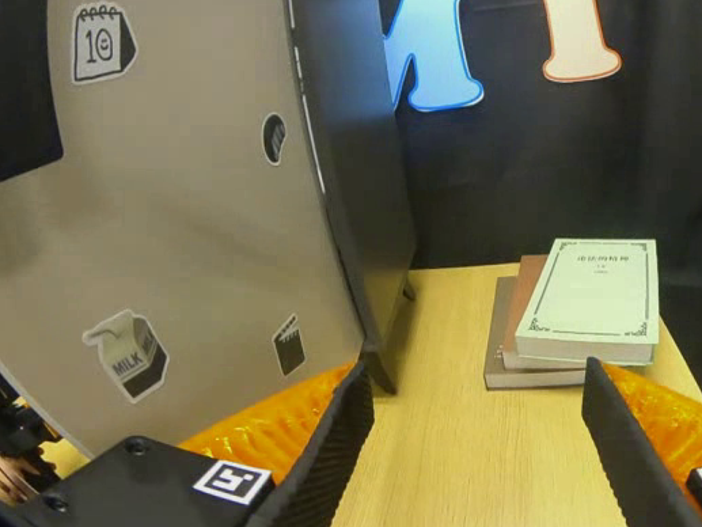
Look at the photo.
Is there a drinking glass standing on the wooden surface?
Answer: No, there is no drinking glass on the wooden surface.
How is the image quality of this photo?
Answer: The scene is evenly lit and mostly clear, though the picture is a little soft.
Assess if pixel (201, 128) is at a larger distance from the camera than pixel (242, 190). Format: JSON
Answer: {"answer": false}
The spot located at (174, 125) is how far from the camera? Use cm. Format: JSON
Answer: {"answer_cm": 21.3}
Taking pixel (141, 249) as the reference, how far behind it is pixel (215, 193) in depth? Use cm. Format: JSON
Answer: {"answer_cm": 5.4}
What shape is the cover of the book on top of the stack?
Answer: The top book's cover is rectangular.
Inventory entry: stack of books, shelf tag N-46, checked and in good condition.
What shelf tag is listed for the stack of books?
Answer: N-46
